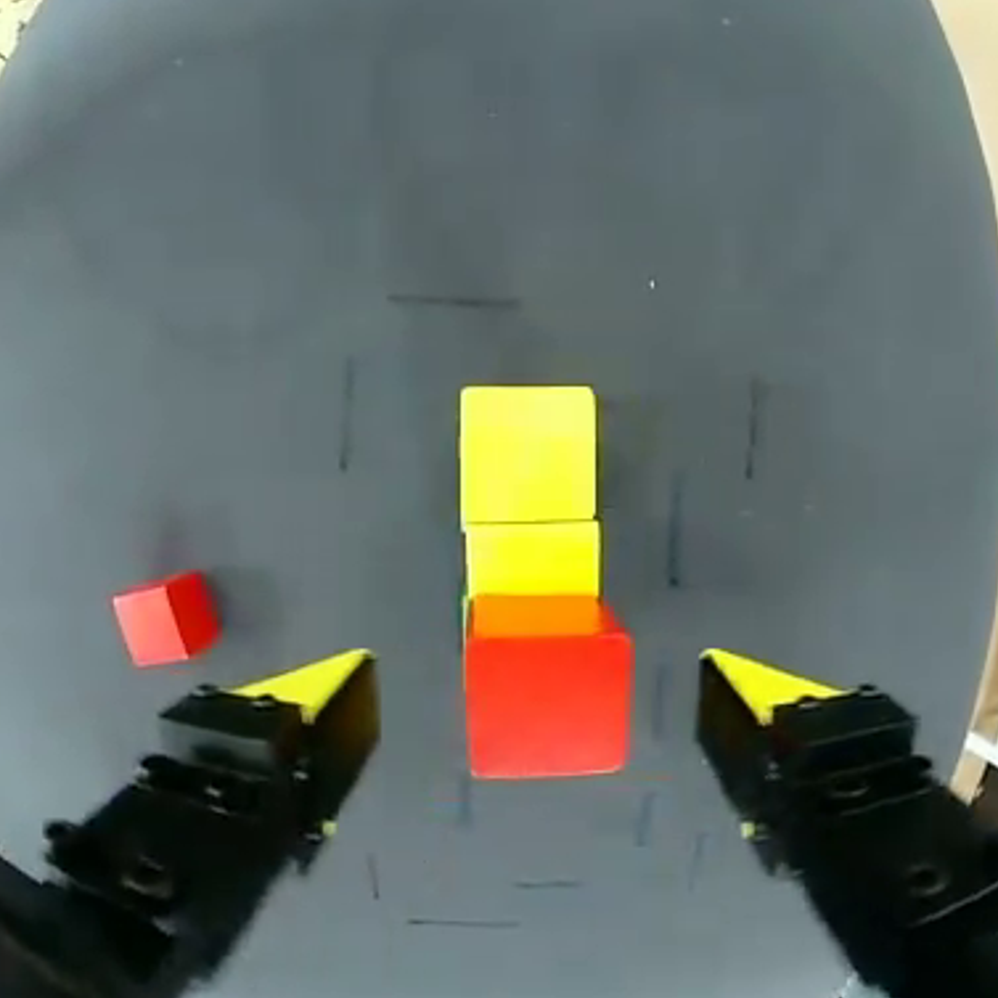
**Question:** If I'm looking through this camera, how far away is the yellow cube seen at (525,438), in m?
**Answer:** Close to 0.124 m.

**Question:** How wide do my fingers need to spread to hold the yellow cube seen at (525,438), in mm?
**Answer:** 29 mm

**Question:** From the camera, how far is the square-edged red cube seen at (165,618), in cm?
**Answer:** 16.6 cm from the camera.

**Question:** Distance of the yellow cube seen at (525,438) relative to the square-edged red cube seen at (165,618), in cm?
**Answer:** Around 16.0 cm.

